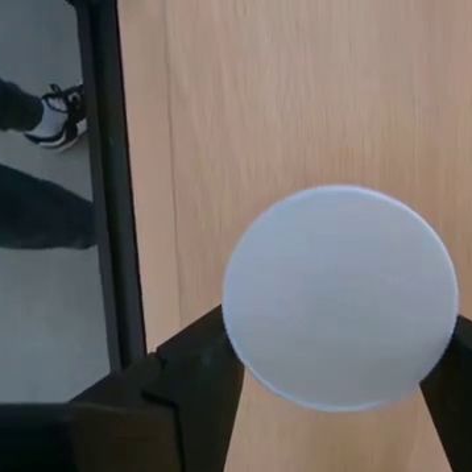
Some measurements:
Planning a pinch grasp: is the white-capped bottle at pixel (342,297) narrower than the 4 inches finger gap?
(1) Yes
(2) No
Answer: 1
